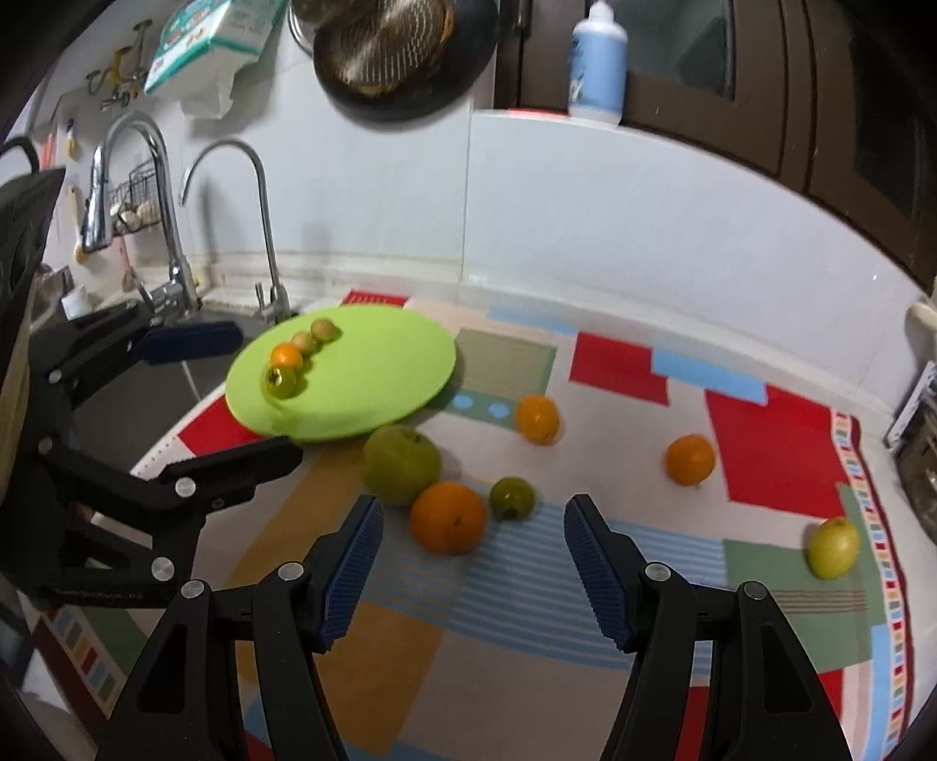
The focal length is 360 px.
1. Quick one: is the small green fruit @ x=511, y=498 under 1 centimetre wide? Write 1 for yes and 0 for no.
0
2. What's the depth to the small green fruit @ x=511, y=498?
About 20.5 centimetres
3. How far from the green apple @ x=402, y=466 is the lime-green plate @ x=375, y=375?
About 14.6 centimetres
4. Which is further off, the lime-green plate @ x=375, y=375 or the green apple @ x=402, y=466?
The lime-green plate
